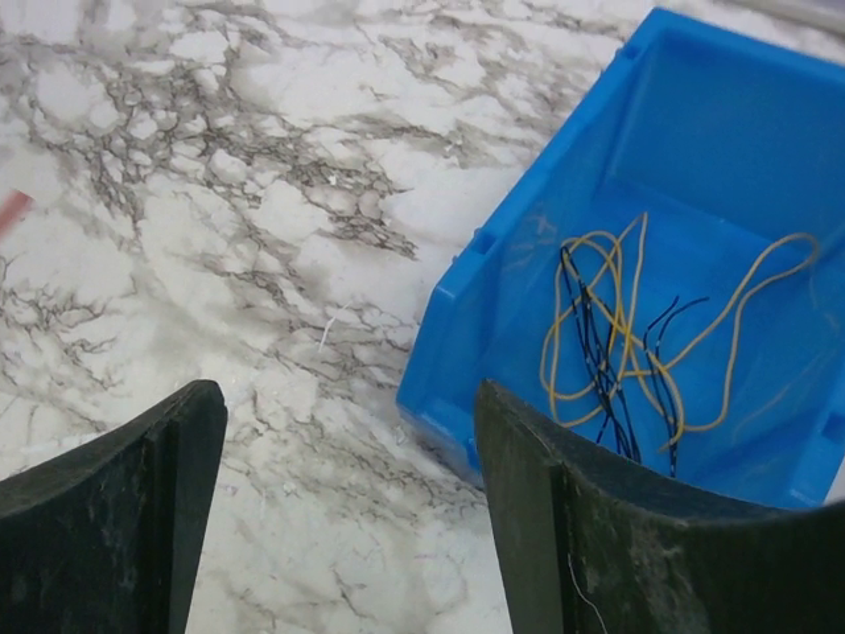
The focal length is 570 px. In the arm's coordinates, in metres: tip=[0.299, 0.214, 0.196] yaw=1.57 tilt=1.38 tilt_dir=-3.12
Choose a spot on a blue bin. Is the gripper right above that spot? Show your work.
Blue bin: at (734, 138)
Going straight down, the gripper lands at: (397, 516)
Offset right in the picture ≈ 0.194 m
Offset up in the picture ≈ 0.178 m
Picture right, in the arm's axes = (cos(yaw), sin(yaw)) = (cos(1.57), sin(1.57)) = (0.001, 1.000)
Picture up, in the arm's axes = (-sin(yaw), cos(yaw)) = (-1.000, 0.001)
Move = offset right × picture right + offset up × picture up = 0.194 × (0.001, 1.000) + 0.178 × (-1.000, 0.001) = (-0.178, 0.194) m
Target = tip + move = (0.299, 0.214) + (-0.178, 0.194) = (0.121, 0.408) m
Distance to move = √((-0.178)² + 0.194²) = 0.263 m
Lined up (within 0.02 m)? 0.263 ≥ 0.02, so no
